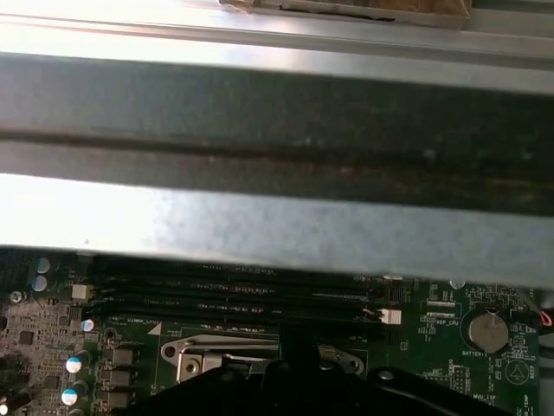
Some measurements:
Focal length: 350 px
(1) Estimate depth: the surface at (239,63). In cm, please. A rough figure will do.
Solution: 22 centimeters
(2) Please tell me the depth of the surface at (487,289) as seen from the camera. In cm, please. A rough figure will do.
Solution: 18 centimeters
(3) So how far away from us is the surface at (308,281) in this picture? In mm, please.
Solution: 177 millimeters
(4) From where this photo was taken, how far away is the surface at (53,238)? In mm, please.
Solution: 32 millimeters
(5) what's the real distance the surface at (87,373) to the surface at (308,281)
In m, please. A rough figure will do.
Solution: 0.12 meters
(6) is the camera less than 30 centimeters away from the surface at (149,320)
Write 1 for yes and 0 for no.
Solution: 1
